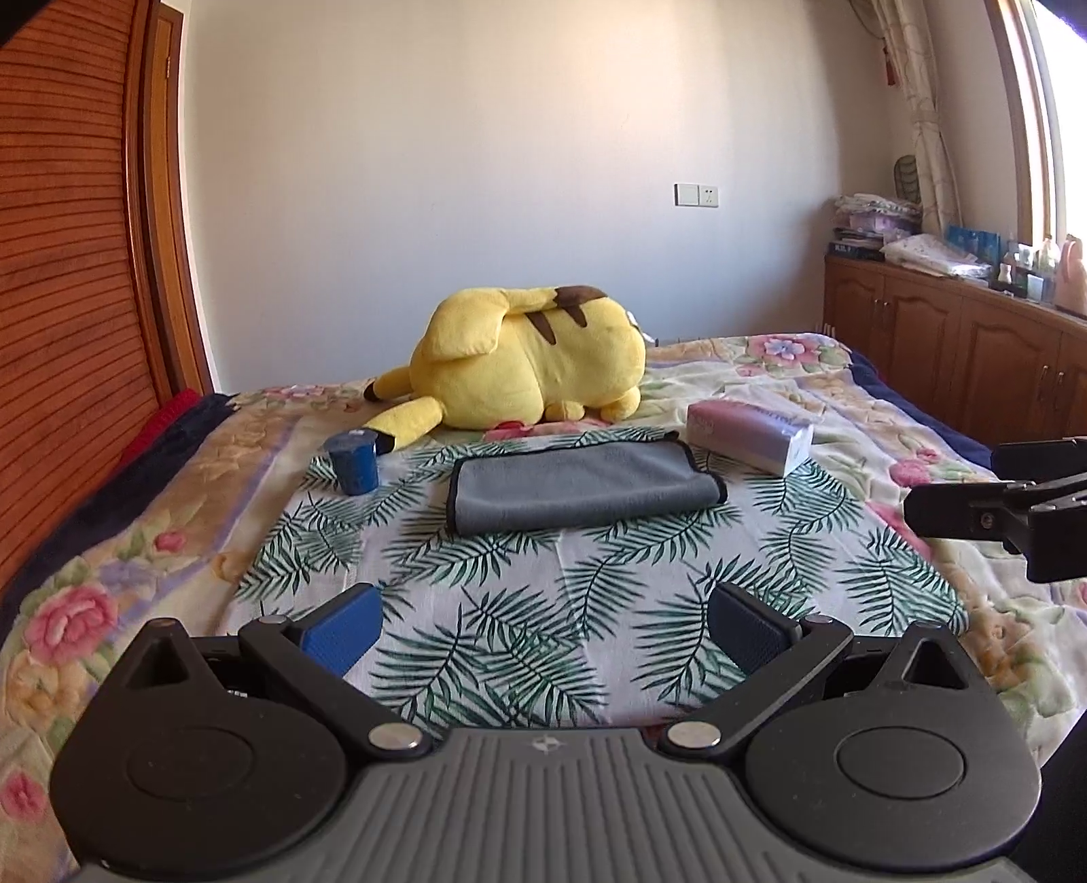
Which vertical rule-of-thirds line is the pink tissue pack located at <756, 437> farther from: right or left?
left
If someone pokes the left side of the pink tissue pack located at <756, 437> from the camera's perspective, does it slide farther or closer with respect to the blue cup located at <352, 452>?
farther
